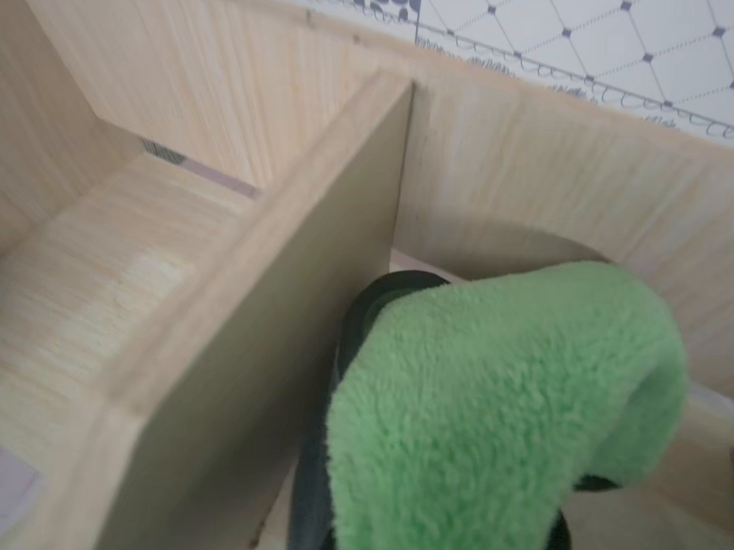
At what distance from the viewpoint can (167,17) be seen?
0.141m

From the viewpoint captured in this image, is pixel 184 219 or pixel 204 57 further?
pixel 184 219

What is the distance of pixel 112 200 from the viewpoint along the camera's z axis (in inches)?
9.09

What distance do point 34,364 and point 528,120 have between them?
22.8cm

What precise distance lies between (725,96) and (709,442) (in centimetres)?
28.2

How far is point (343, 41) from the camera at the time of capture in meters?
0.109

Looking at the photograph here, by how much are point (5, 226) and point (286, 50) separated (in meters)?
0.191

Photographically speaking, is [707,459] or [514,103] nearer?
[514,103]

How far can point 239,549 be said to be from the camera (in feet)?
0.415

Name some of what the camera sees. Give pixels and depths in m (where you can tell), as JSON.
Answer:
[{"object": "cloth", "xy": [503, 387]}, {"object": "upright divider", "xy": [283, 305], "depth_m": 0.084}]

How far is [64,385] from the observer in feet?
0.570

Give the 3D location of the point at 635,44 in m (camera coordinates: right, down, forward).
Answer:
(0.233, -0.186, 0.276)

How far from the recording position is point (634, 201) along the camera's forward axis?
0.096 meters

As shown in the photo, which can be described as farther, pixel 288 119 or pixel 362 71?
pixel 288 119

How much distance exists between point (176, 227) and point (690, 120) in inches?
16.83

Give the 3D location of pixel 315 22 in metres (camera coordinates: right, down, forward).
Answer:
(-0.016, -0.078, 0.115)

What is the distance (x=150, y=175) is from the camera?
9.58 inches

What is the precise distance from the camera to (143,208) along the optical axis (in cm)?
23.0
